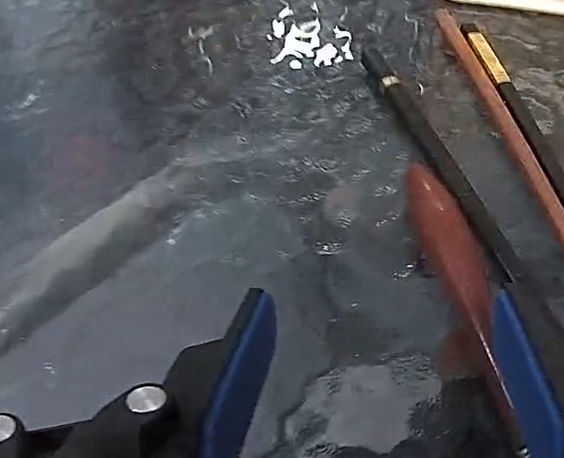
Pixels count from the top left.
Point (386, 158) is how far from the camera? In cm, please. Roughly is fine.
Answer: 18
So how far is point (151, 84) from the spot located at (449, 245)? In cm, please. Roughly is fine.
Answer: 14
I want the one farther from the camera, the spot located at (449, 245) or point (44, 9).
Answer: point (44, 9)
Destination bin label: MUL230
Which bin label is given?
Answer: The destination bin label is MUL230.
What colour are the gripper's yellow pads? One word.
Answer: Blue
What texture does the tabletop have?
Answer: The tabletop has a rippled, glossy texture.
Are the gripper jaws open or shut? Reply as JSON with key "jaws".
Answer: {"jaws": "open"}
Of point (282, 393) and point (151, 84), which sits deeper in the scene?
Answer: point (151, 84)
